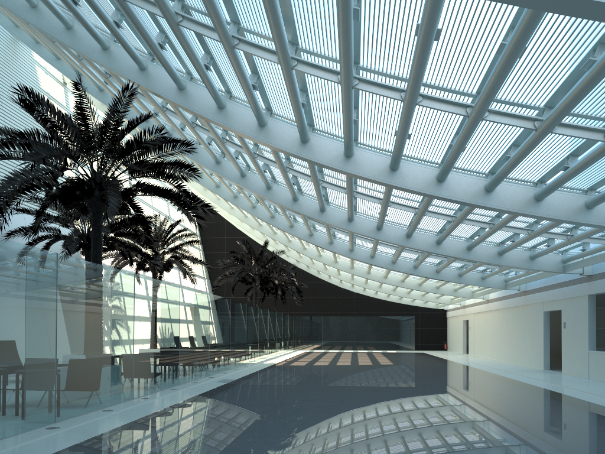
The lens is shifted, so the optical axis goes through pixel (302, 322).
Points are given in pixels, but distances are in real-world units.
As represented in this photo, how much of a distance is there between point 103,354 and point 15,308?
2616 millimetres

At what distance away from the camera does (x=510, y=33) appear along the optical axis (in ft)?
18.8

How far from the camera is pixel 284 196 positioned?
16.7 meters

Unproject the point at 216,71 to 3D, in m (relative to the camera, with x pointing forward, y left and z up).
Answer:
(9.93, 1.66, 4.85)

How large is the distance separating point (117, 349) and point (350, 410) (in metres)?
4.67

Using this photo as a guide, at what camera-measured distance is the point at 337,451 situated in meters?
6.36

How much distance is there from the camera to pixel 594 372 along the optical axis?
15665 mm

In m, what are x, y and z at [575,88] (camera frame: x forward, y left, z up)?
(6.00, -3.18, 2.73)

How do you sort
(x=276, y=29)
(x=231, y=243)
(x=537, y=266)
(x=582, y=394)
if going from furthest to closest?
(x=231, y=243), (x=537, y=266), (x=582, y=394), (x=276, y=29)

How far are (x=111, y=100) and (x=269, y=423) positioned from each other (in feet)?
46.4

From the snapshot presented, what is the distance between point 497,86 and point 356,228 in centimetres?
1023

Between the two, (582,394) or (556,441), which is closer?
(556,441)

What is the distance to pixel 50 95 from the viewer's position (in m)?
22.4

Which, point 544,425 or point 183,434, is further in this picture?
point 544,425

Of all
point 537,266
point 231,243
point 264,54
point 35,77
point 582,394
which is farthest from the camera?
point 231,243

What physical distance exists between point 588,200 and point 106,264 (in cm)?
2052

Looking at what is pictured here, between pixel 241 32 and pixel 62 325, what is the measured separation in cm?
534

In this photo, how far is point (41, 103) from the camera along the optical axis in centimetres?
1024

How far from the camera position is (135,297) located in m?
10.9

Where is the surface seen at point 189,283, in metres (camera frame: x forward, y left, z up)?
(36.56, 8.03, 2.80)

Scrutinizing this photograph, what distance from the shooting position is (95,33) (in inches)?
411

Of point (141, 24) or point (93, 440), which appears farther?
point (141, 24)

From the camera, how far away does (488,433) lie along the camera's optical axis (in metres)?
7.55
